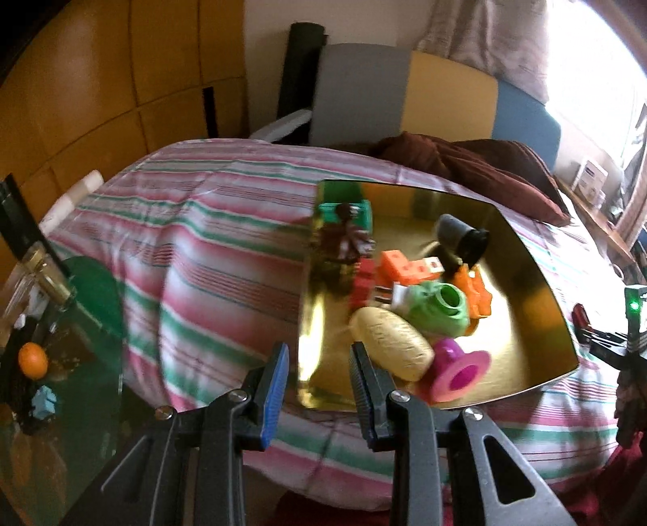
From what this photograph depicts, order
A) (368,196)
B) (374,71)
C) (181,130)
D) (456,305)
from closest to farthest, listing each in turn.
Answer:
(456,305)
(368,196)
(374,71)
(181,130)

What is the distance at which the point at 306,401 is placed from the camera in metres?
0.18

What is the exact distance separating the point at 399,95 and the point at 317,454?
42.53 inches

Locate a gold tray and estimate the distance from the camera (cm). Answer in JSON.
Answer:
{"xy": [522, 320], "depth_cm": 22.8}

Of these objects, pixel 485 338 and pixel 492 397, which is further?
pixel 485 338

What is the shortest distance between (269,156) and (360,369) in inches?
19.81

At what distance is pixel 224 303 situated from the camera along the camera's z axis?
239 mm

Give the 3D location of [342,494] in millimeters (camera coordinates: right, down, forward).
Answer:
(18, 160, 137)

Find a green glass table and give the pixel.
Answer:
(93,291)

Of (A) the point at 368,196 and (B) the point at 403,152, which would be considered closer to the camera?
(A) the point at 368,196

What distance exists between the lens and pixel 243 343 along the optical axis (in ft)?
0.69

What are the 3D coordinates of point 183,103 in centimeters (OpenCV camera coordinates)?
(-56.6, -75.0, 72.5)

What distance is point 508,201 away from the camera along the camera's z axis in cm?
40.7

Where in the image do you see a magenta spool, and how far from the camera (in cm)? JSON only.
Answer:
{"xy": [457, 370], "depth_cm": 15.5}

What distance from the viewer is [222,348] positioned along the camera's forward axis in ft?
0.68

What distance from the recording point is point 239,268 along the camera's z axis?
272mm

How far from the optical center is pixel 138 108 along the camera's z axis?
0.53 meters

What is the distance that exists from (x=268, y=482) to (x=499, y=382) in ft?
0.75

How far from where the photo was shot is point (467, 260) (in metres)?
0.26

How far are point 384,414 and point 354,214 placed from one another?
18.4 centimetres

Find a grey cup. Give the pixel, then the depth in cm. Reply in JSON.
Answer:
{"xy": [461, 237], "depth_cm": 25.2}

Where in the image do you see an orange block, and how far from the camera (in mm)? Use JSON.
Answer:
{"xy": [404, 269], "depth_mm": 238}

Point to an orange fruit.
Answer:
(32,360)
